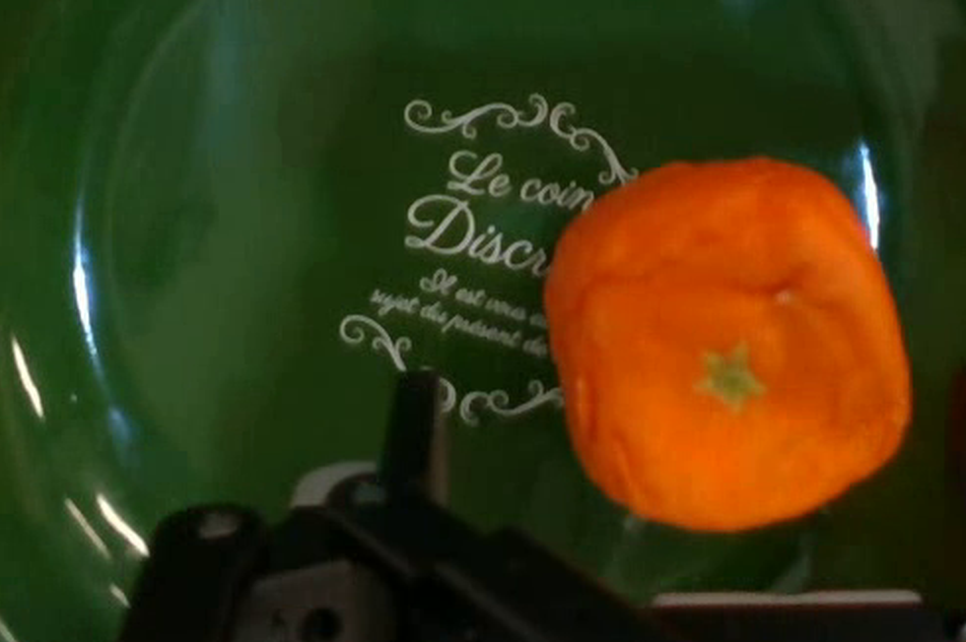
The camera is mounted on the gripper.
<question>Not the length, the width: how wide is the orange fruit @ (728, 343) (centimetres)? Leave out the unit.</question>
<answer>5.4</answer>
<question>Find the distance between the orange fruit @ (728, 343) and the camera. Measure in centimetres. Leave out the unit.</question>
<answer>18.6</answer>
